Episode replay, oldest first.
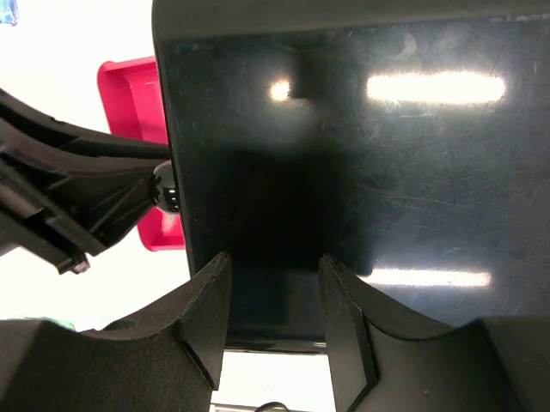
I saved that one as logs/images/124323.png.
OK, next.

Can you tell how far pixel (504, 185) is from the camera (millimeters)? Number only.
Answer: 135
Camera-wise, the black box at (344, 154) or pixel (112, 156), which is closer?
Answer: black box at (344, 154)
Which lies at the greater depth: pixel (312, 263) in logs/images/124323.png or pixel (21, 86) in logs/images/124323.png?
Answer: pixel (21, 86) in logs/images/124323.png
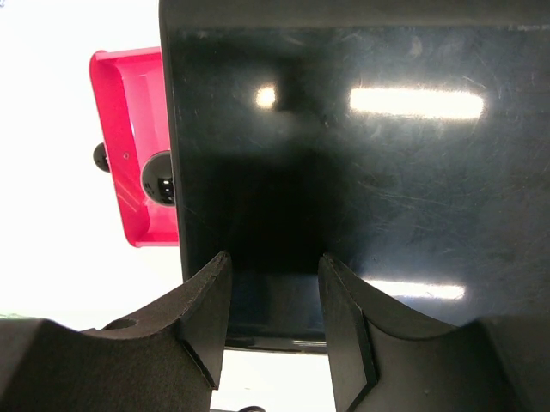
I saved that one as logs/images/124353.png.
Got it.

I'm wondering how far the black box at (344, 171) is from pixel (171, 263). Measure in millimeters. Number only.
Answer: 278
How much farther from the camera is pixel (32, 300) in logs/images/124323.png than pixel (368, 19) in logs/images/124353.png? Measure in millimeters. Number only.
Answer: 300
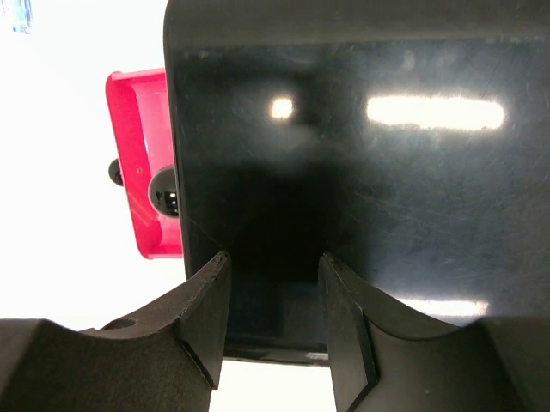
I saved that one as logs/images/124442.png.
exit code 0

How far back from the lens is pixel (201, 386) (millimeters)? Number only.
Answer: 89
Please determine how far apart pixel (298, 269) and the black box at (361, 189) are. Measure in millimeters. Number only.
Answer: 46
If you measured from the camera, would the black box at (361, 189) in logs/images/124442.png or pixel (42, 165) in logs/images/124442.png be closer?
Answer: black box at (361, 189) in logs/images/124442.png
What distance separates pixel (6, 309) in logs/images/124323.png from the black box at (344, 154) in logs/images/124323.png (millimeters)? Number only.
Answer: 500
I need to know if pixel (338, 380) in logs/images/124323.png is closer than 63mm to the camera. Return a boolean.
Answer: false
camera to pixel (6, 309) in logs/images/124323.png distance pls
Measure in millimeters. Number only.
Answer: 428
